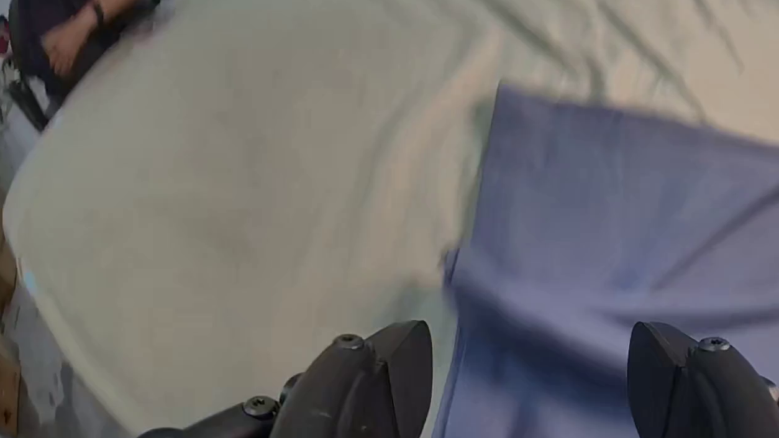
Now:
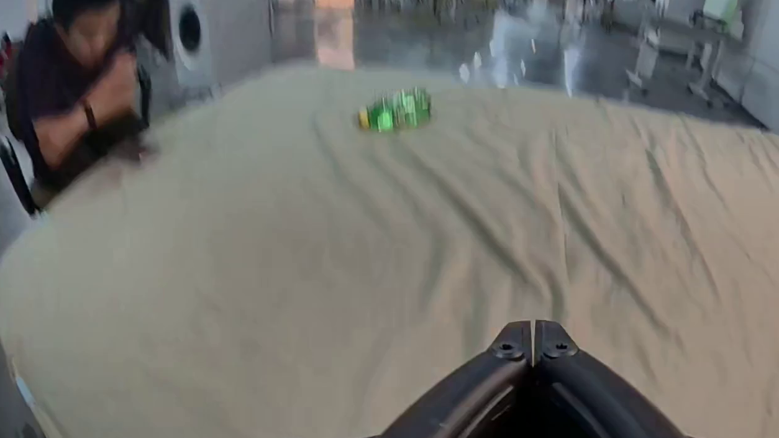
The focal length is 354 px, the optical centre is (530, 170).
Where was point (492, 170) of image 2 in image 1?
out of view
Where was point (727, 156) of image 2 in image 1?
[768, 3]
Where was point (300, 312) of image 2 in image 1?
[312, 97]
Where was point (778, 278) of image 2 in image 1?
out of view
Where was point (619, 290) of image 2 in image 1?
[663, 80]
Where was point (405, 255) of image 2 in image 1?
[430, 39]
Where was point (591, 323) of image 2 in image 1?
[635, 104]
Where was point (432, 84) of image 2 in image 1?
out of view
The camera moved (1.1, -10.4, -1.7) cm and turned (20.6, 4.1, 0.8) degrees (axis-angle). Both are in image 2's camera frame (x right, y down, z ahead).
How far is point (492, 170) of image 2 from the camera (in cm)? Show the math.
Match in image 1: out of view, so can't triangulate
Depth by eye ≈ 57.4 cm
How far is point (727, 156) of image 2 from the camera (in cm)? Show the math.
Match in image 1: (768, 3)
Lens distortion: too large to triangulate
Depth by eye ≈ 80.0 cm
